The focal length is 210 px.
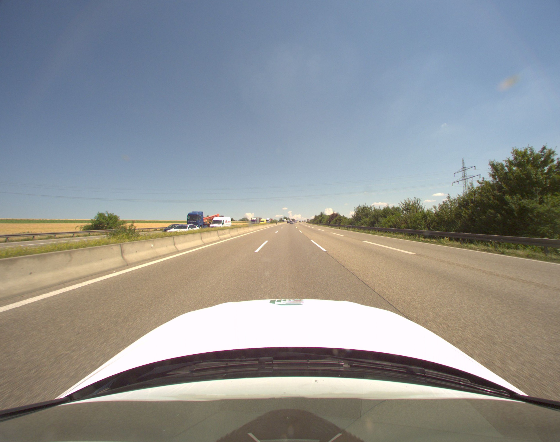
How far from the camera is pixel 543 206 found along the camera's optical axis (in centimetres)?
1164

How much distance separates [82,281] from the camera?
560cm

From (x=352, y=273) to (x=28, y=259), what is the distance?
7.97m

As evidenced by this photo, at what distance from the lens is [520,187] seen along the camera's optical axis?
42.8 feet

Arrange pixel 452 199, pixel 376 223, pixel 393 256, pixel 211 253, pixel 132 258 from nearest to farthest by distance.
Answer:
pixel 132 258, pixel 393 256, pixel 211 253, pixel 452 199, pixel 376 223

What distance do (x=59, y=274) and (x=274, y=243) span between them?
35.9 ft

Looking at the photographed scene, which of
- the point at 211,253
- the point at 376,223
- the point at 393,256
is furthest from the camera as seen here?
the point at 376,223

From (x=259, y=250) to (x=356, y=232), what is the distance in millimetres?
18537

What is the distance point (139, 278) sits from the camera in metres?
5.84

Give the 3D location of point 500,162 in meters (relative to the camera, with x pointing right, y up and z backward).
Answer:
(15.03, 3.91, -14.56)

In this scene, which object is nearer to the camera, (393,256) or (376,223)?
(393,256)

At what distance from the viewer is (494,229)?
13.5m

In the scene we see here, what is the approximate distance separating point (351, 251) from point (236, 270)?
6.28m

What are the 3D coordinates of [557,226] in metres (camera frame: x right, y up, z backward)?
(13.83, -0.33, -10.57)

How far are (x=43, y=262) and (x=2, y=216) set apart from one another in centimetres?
1446

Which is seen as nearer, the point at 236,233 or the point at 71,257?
the point at 71,257

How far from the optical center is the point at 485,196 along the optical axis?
14707mm

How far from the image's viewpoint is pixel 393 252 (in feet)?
33.0

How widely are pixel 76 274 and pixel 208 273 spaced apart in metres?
3.46

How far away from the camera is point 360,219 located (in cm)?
4075

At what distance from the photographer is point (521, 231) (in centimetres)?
1241

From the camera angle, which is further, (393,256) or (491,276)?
(393,256)

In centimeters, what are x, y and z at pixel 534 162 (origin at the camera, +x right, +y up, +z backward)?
(1550, 348, -1296)
